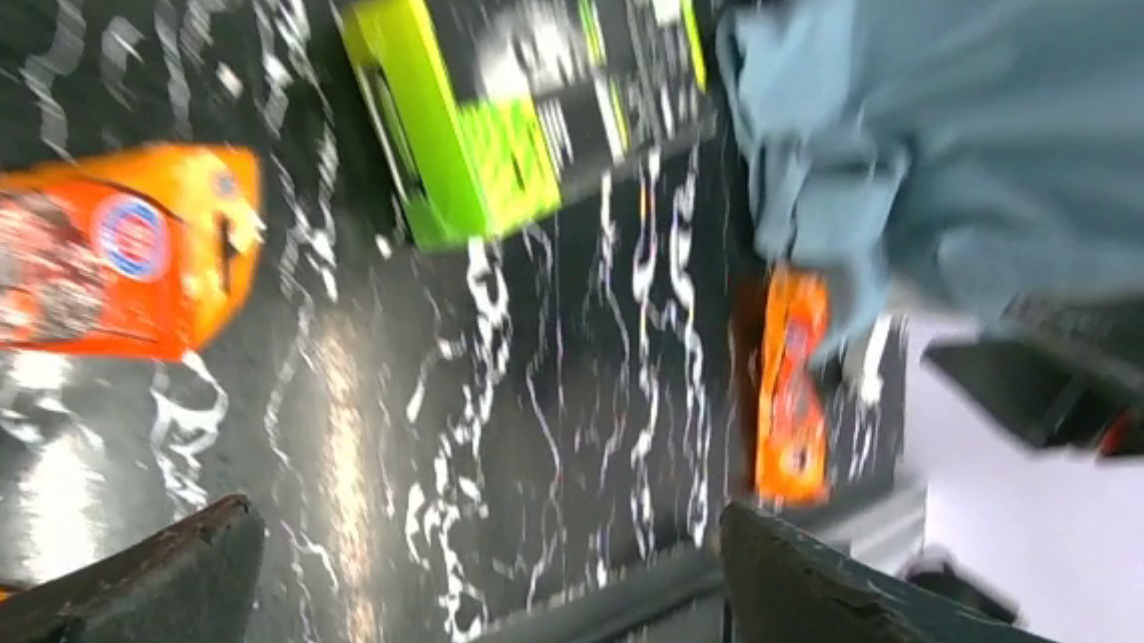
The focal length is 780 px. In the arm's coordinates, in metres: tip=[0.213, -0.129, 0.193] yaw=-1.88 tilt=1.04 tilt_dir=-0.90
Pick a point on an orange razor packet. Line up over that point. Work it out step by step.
Orange razor packet: pixel (123, 253)
Where the gripper would land: (147, 433)
Error right in the picture ≈ -0.016 m
Error up in the picture ≈ 0.061 m
Picture right, in the arm's axes = (cos(yaw), sin(yaw)) = (cos(-1.88), sin(-1.88)) = (-0.304, -0.953)
Picture up, in the arm's axes = (-sin(yaw), cos(yaw)) = (0.953, -0.304)
Move = error right × picture right + error up × picture up = -0.016 × (-0.304, -0.953) + 0.061 × (0.953, -0.304) = (0.063, -0.003) m
Goal = tip + move = (0.213, -0.129) + (0.063, -0.003) = (0.276, -0.132) m
Distance to move = √(0.063² + (-0.003)²) = 0.063 m
Lined up before moving (within 0.02 m)? 0.063 ≥ 0.02, so no
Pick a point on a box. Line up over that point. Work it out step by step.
Box: pixel (517, 83)
Where the gripper would land: (147, 433)
Error right in the picture ≈ 0.131 m
Error up in the picture ≈ 0.144 m
Picture right, in the arm's axes = (cos(yaw), sin(yaw)) = (cos(-1.88), sin(-1.88)) = (-0.304, -0.953)
Picture up, in the arm's axes = (-sin(yaw), cos(yaw)) = (0.953, -0.304)
Move = error right × picture right + error up × picture up = 0.131 × (-0.304, -0.953) + 0.144 × (0.953, -0.304) = (0.097, -0.169) m
Goal = tip + move = (0.213, -0.129) + (0.097, -0.169) = (0.310, -0.298) m
Distance to move = √(0.097² + (-0.169)²) = 0.195 m
Lined up before moving (within 0.02 m)? 0.195 ≥ 0.02, so no
